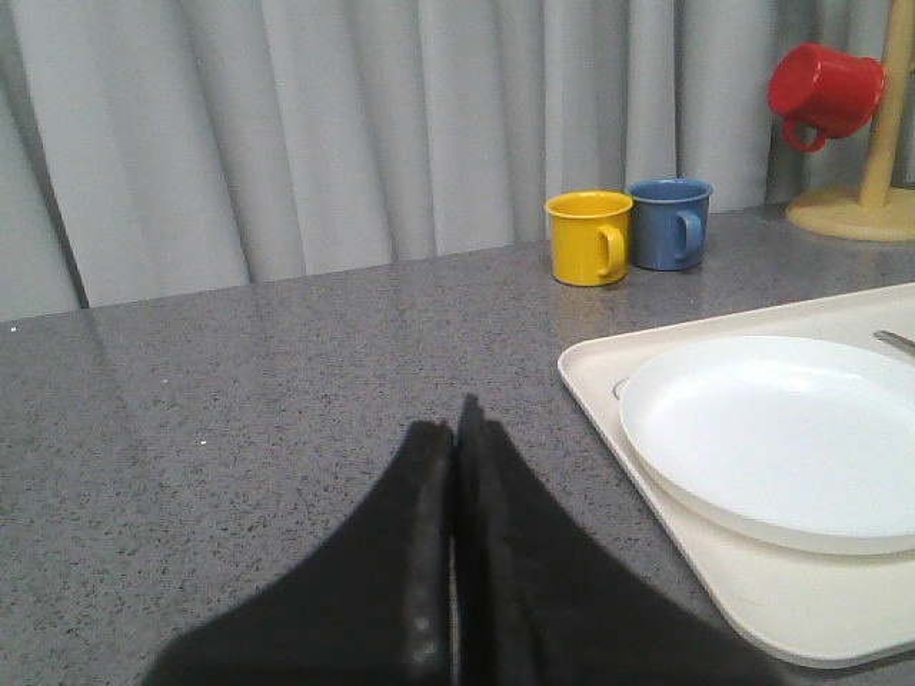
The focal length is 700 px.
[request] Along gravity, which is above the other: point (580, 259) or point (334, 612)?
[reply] Point (334, 612)
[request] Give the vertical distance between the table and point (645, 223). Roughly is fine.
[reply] Approximately 5cm
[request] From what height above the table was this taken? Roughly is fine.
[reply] Approximately 25cm
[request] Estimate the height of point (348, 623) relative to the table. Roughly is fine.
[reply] Approximately 20cm
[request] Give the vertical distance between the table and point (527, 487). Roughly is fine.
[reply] Approximately 19cm
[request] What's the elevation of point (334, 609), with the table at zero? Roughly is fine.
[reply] Approximately 20cm
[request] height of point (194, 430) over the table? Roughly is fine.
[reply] Approximately 0cm
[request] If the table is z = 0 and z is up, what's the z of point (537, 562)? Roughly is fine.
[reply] Approximately 19cm
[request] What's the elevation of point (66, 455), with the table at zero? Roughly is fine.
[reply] Approximately 0cm
